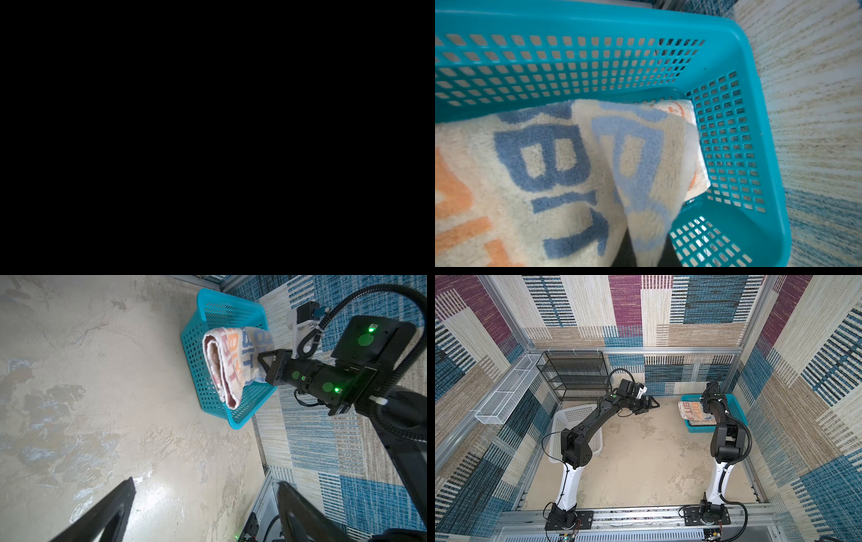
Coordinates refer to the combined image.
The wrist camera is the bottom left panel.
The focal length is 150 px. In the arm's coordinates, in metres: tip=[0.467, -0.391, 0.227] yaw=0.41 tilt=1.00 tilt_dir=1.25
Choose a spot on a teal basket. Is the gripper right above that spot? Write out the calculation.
Teal basket: at (208, 395)
Going straight down, the gripper lands at: (108, 459)
Error right in the image ≈ 0.170 m
Error up in the image ≈ 0.120 m
Image right, in the arm's axes = (cos(yaw), sin(yaw)) = (cos(0.41), sin(0.41)) = (0.917, 0.399)
Image up, in the arm's axes = (-sin(yaw), cos(yaw)) = (-0.399, 0.917)
Move = error right × image right + error up × image up = 0.170 × (0.917, 0.399) + 0.120 × (-0.399, 0.917) = (0.108, 0.178) m
Target = tip + move = (0.467, -0.391) + (0.108, 0.178) = (0.575, -0.213) m
Distance to move = √(0.108² + 0.178²) = 0.208 m
Lined up (within 0.02 m)? 0.208 ≥ 0.02, so no
